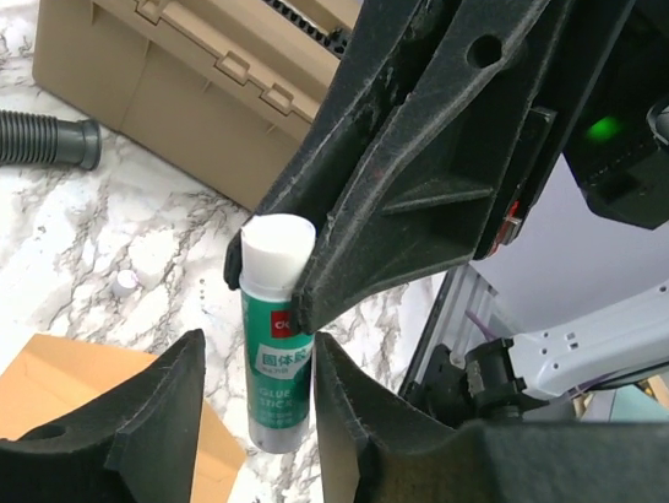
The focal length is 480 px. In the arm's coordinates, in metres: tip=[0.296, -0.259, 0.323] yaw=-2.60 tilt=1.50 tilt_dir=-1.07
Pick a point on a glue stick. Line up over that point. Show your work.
Glue stick: at (278, 242)
Going straight down, the gripper lands at: (259, 342)
Gap right in the picture ≈ -0.018 m, ignoring height (the point only appears right of the landing spot because of the viewpoint)
Gap up in the picture ≈ 0.001 m
Picture right, in the arm's axes = (cos(yaw), sin(yaw)) = (cos(-2.60), sin(-2.60)) = (-0.857, -0.516)
Picture up, in the arm's axes = (-sin(yaw), cos(yaw)) = (0.516, -0.857)
Move = gap right × picture right + gap up × picture up = -0.018 × (-0.857, -0.516) + 0.001 × (0.516, -0.857) = (0.016, 0.008) m
Target = tip + move = (0.296, -0.259) + (0.016, 0.008) = (0.312, -0.251) m
Length of the move = √(0.016² + 0.008²) = 0.018 m
Lined up before the move (within 0.02 m)? 0.018 < 0.02, so yes
